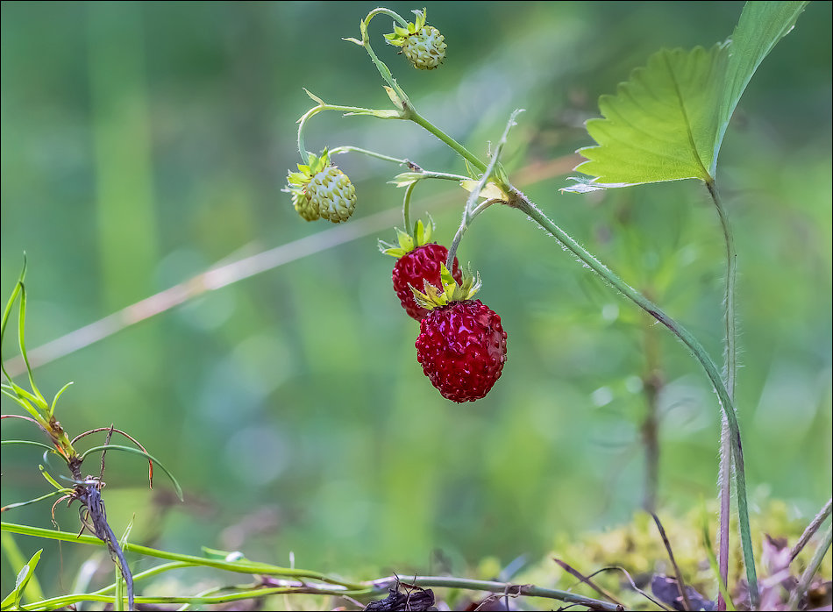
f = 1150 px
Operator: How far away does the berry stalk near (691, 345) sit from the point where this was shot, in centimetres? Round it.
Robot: approx. 16 cm
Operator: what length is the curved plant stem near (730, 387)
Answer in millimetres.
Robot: approx. 60 mm
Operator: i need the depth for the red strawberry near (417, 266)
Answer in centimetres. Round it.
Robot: approx. 17 cm
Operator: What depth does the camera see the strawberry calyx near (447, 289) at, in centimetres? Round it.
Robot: approx. 17 cm
